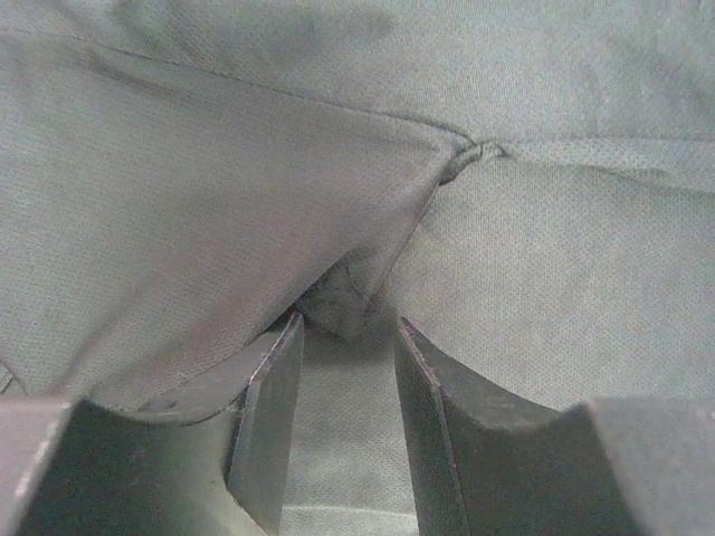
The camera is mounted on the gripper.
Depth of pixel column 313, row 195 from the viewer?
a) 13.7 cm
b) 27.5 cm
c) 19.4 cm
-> a)
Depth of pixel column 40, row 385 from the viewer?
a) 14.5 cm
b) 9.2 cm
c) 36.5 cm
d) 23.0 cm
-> a)
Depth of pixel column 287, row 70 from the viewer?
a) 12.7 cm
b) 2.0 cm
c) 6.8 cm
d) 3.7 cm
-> a)
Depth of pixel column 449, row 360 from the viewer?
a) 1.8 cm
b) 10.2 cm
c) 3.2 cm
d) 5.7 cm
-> b)
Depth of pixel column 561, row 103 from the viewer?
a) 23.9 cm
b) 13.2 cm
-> b)
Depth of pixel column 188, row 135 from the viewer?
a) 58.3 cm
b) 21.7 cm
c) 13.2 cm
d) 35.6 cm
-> c)
